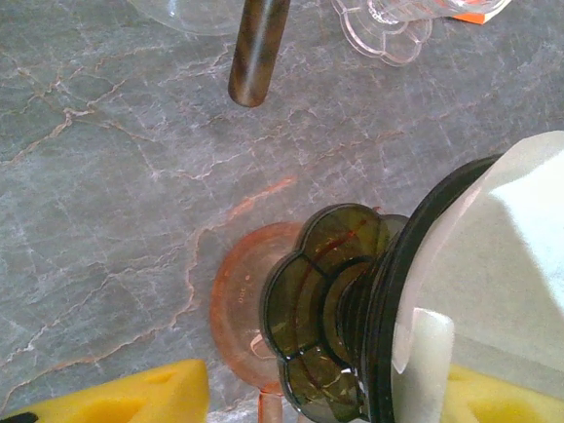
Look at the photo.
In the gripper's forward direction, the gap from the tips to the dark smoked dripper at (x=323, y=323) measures 6 centimeters.
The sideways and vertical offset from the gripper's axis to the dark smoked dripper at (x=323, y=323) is 1 centimeter right and 3 centimeters down.
